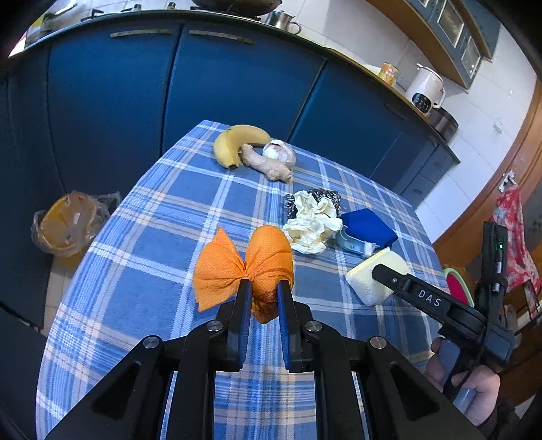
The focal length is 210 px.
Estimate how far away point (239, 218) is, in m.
0.225
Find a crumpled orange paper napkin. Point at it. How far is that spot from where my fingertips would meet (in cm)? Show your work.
Where the fingertips would meet: pixel (265, 285), depth ~ 13.1 cm
Crumpled orange paper napkin: pixel (242, 267), depth ~ 13.1 cm
Ahead = object depth - fingertip depth = 13.1 - 13.1 = 0.0 cm
Right of the fingertips ~ -1.5 cm
Down from the fingertips ~ -1.2 cm
Distance = sqrt(ahead**2 + right**2 + down**2) = sqrt(0.0**2 + (-1.5)**2 + (-1.2)**2) = 1.9 cm
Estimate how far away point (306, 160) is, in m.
0.376
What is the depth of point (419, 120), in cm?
62.5
